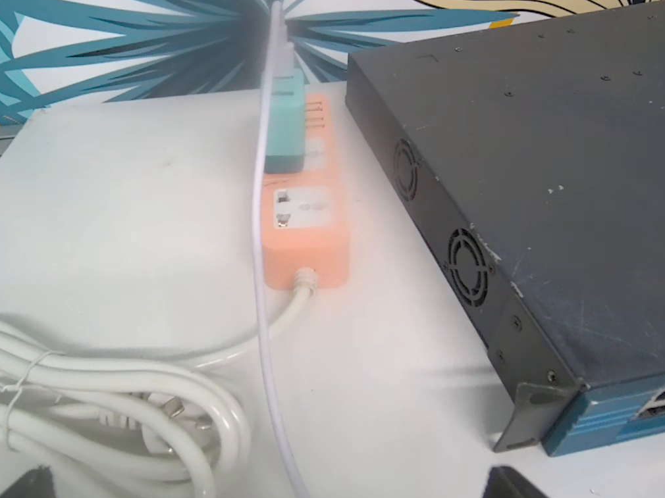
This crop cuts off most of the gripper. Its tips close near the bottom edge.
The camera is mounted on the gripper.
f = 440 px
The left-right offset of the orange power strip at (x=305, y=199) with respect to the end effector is 2.2 centimetres to the right.
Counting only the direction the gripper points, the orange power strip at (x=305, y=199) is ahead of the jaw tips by 17.5 centimetres.
